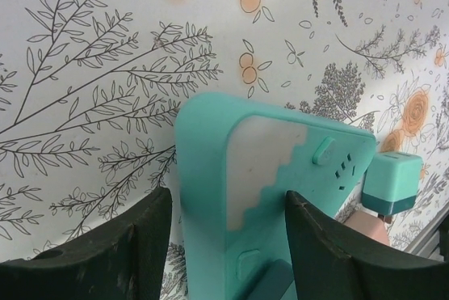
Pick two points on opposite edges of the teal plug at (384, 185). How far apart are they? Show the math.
Physical size ~ 4.4 cm
Edges: (364, 181), (416, 191)
Size in the image = sqrt((416 - 364)**2 + (191 - 181)**2) = 53 px
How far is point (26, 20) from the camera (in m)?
0.113
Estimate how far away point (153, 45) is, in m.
0.140
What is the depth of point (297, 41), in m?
0.183
